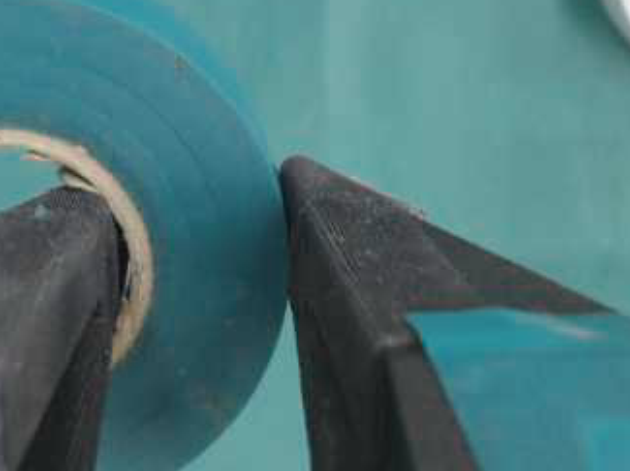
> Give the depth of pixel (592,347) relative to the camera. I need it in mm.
93 mm.
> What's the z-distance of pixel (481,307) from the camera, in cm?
10.3 cm.
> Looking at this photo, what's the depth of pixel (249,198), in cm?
14.9 cm.
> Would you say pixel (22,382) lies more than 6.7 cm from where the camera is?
Yep.
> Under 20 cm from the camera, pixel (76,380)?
Yep.
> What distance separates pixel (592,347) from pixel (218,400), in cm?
7.6 cm.
